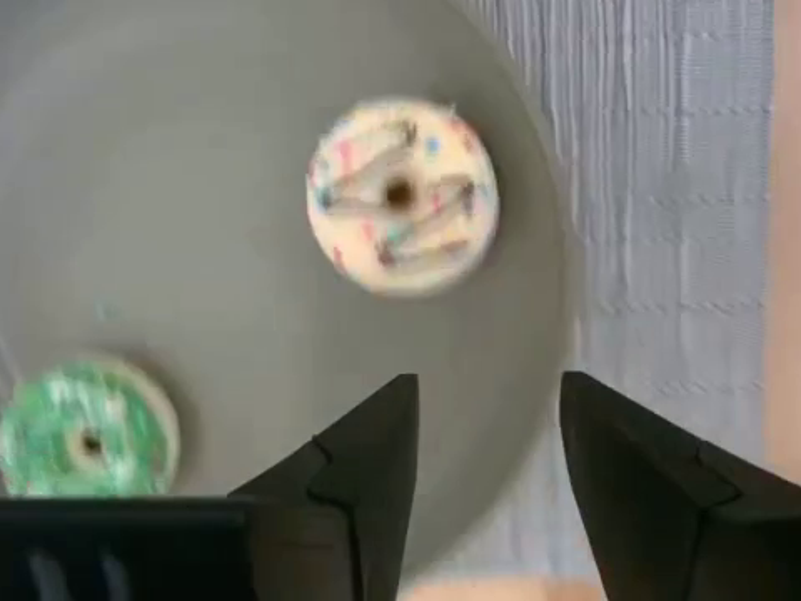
**If this photo were mirrored left-to-right, would the tiny green donut at (85,431) then appear to the left of the white-iced sprinkled donut at (401,181)?**
No.

**If I want a cropped picture showing the white-iced sprinkled donut at (401,181) without the tiny green donut at (85,431), should I cut from the left or right side?**
Left.

